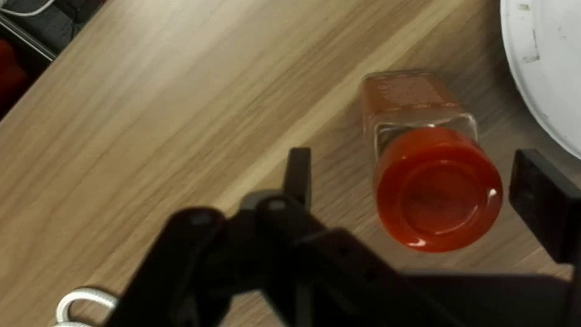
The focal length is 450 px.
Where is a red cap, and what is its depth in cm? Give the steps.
Position in the image: (438, 187)
Endpoints: (375, 198), (500, 180)
Span in pixels = √((500 - 375)² + (198 - 180)²) = 126 px
Real span ≈ 4.2 cm
Depth = focal length × real span / span in pixels = 450 × 4.2 / 126 = 15.0 cm
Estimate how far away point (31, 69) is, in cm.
128.2
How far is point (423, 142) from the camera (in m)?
0.15
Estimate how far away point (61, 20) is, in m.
1.32
